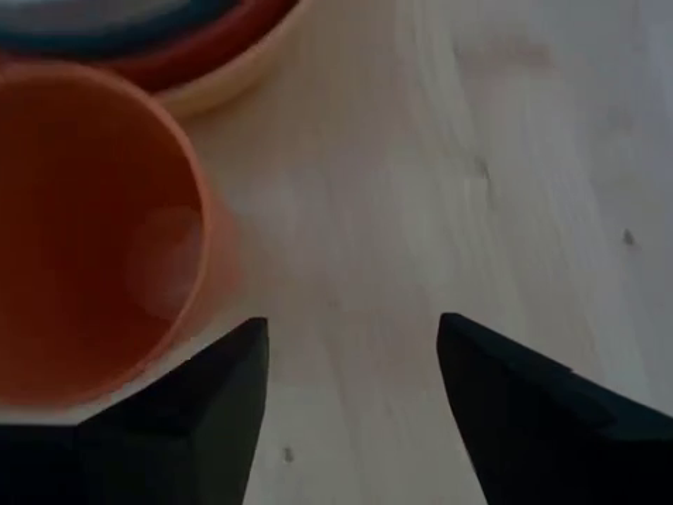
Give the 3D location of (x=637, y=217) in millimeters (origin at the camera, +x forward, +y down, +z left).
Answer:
(207, -15, -131)

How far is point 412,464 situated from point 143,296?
0.13 metres

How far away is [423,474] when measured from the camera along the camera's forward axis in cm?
19.4

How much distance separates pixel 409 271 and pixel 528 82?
101mm

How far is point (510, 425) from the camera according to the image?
0.08 m

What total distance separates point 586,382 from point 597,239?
0.512ft

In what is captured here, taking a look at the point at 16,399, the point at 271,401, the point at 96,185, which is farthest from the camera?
the point at 271,401

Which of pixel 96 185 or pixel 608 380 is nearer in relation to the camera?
pixel 96 185

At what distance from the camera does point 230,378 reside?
7.2cm

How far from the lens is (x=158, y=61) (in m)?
0.13

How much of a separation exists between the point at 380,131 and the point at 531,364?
14.6 cm

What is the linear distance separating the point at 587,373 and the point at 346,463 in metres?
0.11

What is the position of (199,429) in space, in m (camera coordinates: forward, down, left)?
(0.059, 0.023, 0.018)

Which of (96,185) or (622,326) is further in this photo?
(622,326)

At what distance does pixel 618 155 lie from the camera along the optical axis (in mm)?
209

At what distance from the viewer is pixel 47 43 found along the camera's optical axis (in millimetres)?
124

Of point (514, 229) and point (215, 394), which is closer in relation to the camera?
point (215, 394)

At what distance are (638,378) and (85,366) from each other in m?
0.21

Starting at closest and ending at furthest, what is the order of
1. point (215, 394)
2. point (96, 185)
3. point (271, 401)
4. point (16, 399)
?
1. point (215, 394)
2. point (16, 399)
3. point (96, 185)
4. point (271, 401)

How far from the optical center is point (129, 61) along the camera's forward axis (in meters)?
0.13

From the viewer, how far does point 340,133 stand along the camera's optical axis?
0.673 feet

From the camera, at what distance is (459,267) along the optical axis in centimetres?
20.2

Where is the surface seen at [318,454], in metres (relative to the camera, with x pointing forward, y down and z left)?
(0.192, 0.086, 0.008)
